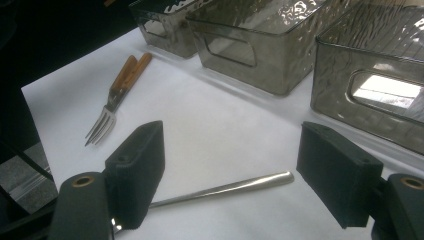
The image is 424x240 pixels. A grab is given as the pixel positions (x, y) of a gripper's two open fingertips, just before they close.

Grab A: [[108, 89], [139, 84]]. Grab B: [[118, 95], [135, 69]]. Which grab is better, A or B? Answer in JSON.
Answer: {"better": "A", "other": "slips"}

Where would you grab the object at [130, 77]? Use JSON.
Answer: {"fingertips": [[107, 90], [139, 86]]}

